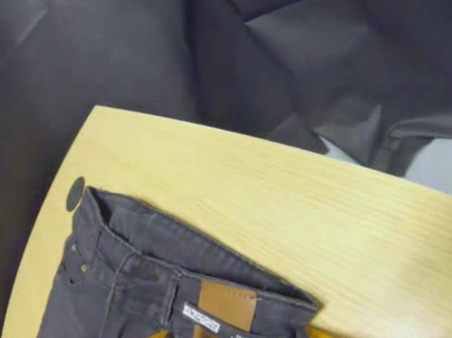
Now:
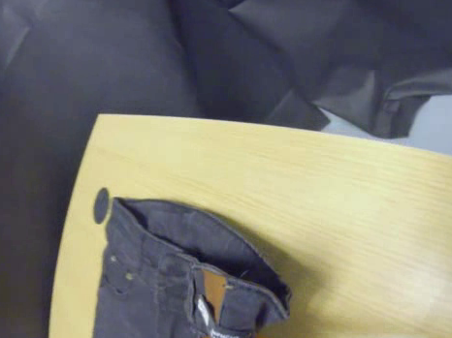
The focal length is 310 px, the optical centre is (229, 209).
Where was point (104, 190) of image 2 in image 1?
[81, 178]
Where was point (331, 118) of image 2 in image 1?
[329, 147]
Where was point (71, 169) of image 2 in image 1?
[58, 154]
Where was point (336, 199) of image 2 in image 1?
[289, 217]
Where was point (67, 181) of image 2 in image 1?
[51, 166]
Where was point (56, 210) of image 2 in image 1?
[36, 192]
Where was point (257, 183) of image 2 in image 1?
[217, 191]
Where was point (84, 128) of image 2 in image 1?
[79, 116]
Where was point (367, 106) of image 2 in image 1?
[368, 140]
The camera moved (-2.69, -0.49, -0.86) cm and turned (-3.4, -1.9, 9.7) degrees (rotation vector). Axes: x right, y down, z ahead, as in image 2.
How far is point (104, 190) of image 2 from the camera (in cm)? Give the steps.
Same point in image 1: (81, 178)
Lens distortion: too large to triangulate
Depth ≈ 43.4 cm
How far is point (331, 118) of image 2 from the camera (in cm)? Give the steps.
Same point in image 1: (329, 147)
Lens distortion: too large to triangulate
Depth ≈ 104.5 cm
